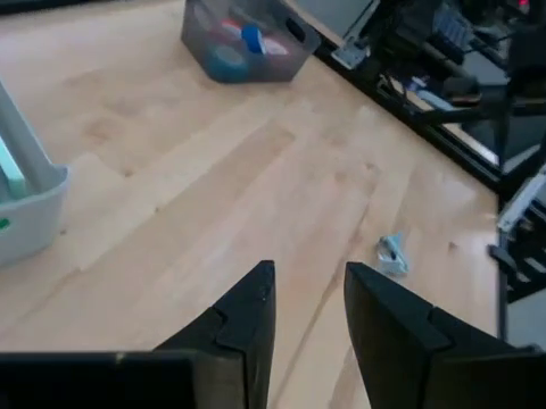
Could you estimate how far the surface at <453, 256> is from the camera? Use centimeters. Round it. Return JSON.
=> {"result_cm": 54}
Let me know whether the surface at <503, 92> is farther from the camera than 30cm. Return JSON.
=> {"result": true}
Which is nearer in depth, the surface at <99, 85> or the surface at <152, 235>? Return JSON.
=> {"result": "surface at <152, 235>"}
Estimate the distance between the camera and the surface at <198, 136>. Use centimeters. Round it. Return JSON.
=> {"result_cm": 46}
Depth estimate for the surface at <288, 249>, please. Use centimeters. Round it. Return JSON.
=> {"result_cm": 41}
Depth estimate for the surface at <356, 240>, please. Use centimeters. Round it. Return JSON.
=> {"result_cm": 47}
